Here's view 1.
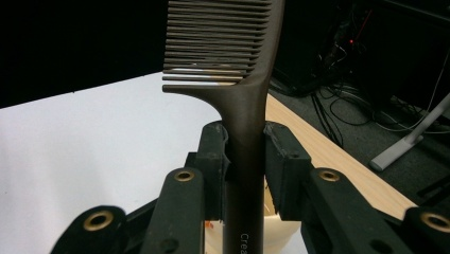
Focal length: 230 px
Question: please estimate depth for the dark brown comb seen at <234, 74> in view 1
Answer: 9.7cm.

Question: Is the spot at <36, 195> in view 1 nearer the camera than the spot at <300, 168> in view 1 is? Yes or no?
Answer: No.

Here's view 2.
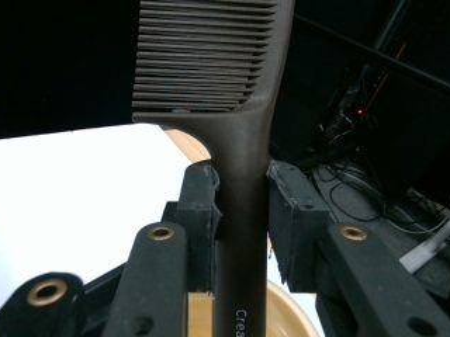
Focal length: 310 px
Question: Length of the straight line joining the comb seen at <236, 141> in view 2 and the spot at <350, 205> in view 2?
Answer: 158.2cm.

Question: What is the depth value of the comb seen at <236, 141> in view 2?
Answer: 9.4cm.

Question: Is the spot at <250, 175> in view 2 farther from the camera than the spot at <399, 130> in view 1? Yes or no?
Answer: No.

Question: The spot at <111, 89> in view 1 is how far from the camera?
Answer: 41.5cm.

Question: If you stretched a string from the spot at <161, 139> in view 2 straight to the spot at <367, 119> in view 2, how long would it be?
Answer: 156.3cm.

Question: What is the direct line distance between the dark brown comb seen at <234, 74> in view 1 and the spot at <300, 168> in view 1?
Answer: 4.7cm.

